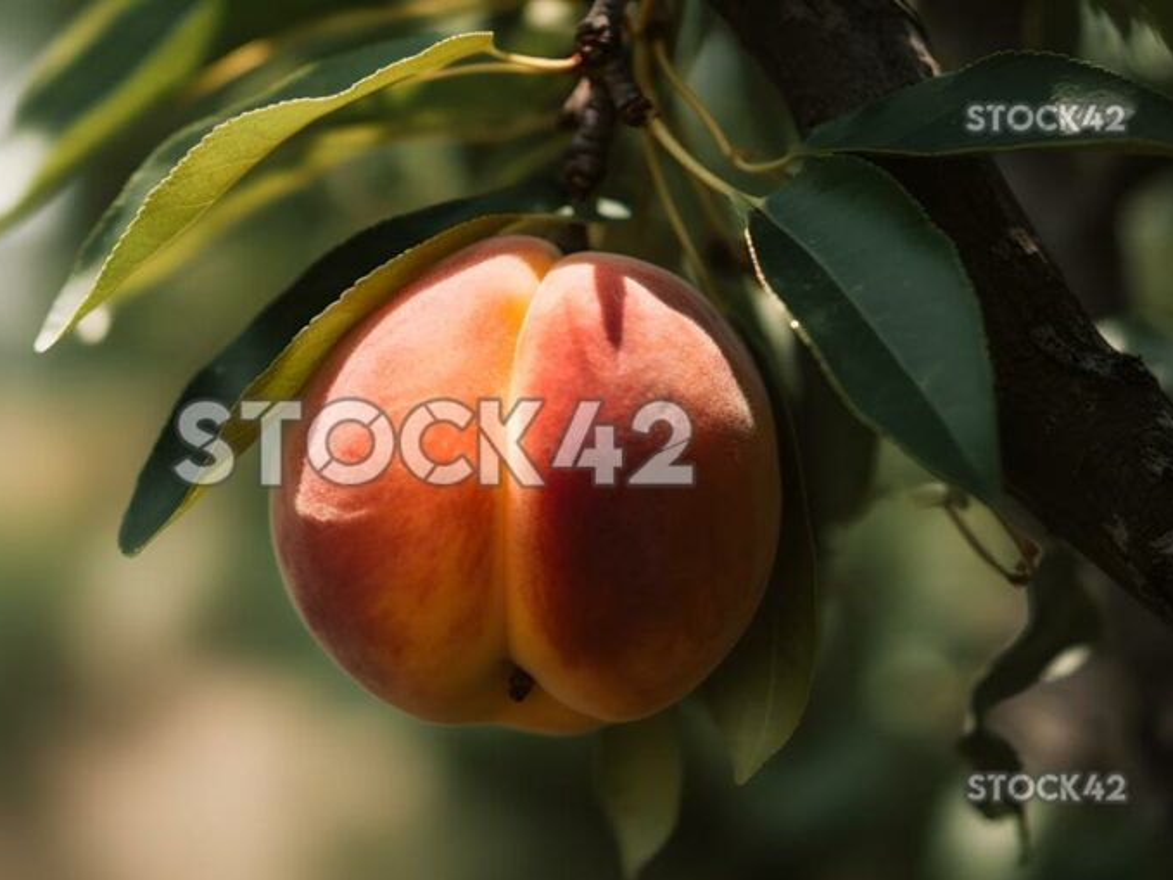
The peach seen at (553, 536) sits 40 centimetres from the camera.
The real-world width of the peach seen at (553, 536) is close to 7 centimetres.
